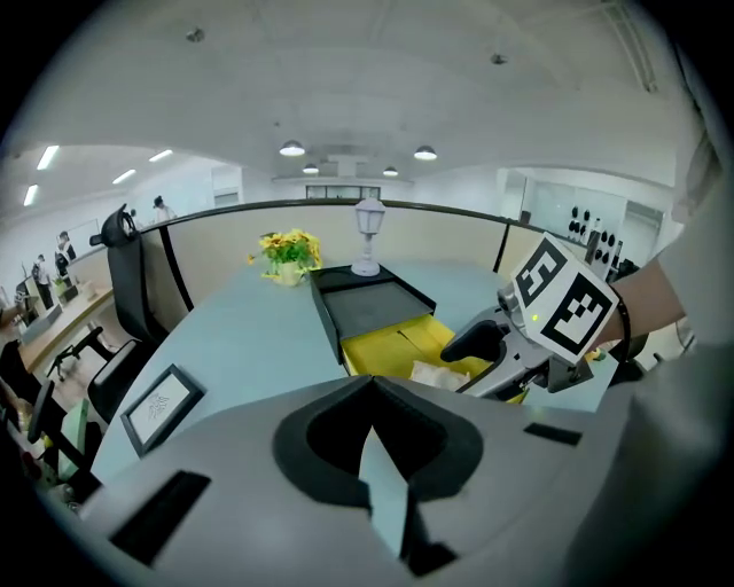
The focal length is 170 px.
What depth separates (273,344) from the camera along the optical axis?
30.7 cm

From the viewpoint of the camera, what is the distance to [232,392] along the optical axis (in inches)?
8.16

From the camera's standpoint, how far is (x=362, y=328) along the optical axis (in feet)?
0.936

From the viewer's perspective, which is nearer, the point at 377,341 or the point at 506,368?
the point at 506,368

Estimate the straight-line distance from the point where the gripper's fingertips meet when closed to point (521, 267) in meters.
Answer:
0.168

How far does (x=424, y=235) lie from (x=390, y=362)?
664mm

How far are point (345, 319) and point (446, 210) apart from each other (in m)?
0.758

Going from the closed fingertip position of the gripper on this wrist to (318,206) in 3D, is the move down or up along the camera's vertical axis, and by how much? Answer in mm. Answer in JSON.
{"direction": "up", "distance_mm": 389}

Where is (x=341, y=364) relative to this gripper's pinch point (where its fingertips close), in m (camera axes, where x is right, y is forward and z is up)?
(-0.056, 0.171, -0.071)

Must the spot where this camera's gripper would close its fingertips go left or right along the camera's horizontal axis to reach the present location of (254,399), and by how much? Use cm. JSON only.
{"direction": "left", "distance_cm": 18.1}

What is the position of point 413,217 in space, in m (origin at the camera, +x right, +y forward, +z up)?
(0.197, 0.724, 0.331)

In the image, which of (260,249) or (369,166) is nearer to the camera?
(260,249)

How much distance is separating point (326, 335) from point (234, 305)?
0.969 ft

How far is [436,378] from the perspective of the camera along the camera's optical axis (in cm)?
23.4

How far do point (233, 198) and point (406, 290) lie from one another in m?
5.711

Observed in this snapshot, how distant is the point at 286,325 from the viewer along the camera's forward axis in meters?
0.359

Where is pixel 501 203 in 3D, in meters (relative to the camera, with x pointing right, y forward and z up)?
(3.070, 3.179, 2.041)

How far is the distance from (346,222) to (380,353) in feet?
1.844

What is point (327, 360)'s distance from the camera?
28.8 cm

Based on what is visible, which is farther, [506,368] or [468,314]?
[468,314]

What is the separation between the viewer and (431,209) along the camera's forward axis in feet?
2.399

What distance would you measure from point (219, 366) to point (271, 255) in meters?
0.333

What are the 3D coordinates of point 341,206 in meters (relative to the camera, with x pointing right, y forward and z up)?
(-0.113, 0.650, 0.340)

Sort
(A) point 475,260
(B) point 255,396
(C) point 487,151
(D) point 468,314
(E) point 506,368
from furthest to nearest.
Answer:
1. (C) point 487,151
2. (A) point 475,260
3. (D) point 468,314
4. (B) point 255,396
5. (E) point 506,368

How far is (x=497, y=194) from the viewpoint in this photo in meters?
3.097

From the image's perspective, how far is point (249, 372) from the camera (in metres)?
0.246

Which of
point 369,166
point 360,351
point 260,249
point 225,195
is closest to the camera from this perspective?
point 360,351
